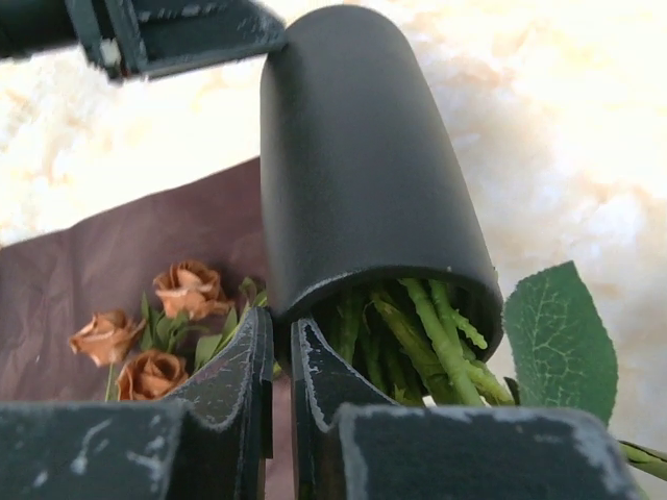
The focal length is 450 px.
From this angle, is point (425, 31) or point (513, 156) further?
point (425, 31)

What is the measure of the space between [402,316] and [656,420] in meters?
0.180

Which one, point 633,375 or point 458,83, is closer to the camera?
point 633,375

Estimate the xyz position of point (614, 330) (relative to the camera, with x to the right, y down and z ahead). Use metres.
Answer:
(0.153, 0.044, 0.259)

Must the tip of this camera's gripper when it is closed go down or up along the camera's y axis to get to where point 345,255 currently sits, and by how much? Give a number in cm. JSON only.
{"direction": "up", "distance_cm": 2.0}

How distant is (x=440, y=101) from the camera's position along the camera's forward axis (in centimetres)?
31.4

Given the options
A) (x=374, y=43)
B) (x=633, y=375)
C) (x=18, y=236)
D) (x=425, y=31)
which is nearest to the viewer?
(x=374, y=43)

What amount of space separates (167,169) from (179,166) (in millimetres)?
13

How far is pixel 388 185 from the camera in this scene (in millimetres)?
152

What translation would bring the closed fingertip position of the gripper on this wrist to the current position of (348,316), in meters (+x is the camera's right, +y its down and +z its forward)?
(0.022, 0.002, 0.011)

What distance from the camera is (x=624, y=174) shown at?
27.3 cm

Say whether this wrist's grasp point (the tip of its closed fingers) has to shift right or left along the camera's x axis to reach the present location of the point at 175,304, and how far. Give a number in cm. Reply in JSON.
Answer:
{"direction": "left", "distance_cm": 8.9}

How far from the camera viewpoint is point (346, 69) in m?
0.206

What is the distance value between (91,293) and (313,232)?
299 mm

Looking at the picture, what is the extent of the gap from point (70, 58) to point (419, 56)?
35.1cm

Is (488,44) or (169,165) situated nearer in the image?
(488,44)

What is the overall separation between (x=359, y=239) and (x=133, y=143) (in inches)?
12.78

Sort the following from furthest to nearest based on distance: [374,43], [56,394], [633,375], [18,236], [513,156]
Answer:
[18,236], [56,394], [513,156], [633,375], [374,43]

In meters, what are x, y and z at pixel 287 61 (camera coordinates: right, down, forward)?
(-0.024, -0.097, 0.230)

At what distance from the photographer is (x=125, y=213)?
373 mm

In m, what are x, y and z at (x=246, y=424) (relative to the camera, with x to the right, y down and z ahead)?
(-0.015, 0.030, 0.076)

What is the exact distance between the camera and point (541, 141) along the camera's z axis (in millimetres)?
290

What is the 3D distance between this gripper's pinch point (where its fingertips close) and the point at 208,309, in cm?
17.2

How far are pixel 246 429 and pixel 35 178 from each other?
452 mm

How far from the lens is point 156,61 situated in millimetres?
210

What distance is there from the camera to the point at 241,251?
33.4 cm

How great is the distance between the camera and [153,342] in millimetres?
312
